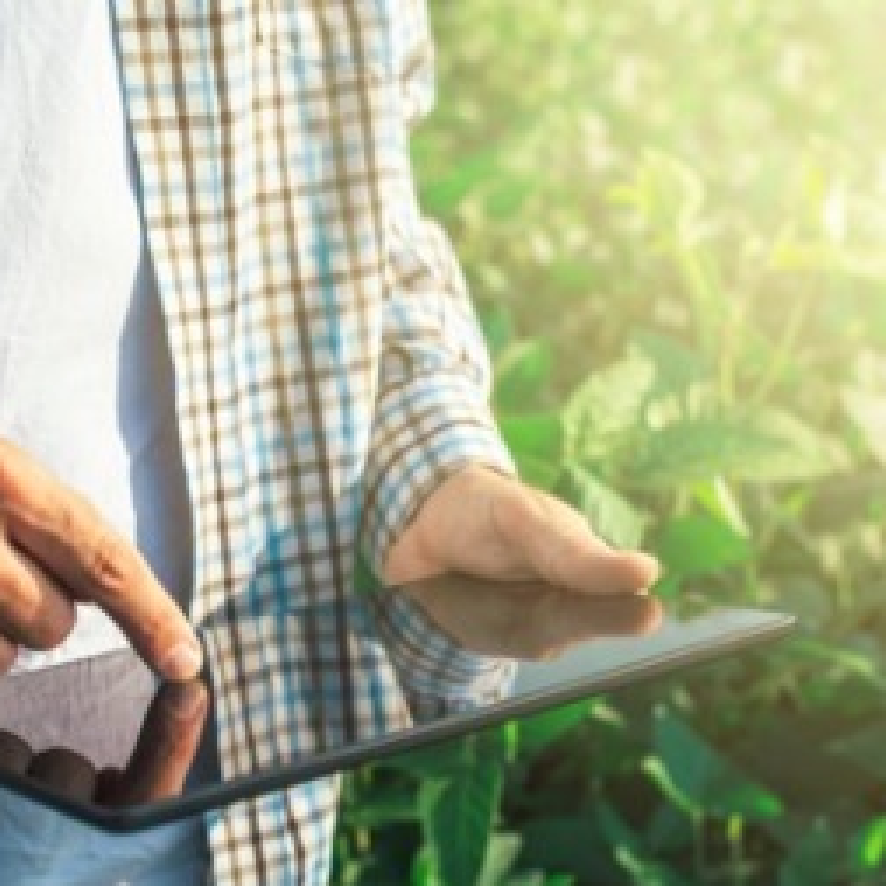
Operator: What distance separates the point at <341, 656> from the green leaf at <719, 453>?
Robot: About 37.8 centimetres.
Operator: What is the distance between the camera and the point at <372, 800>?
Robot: About 181.8 centimetres.
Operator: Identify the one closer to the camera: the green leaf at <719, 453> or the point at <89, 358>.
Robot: The point at <89, 358>.
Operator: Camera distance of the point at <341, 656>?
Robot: About 146.9 centimetres.
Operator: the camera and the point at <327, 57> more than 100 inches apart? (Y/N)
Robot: N.
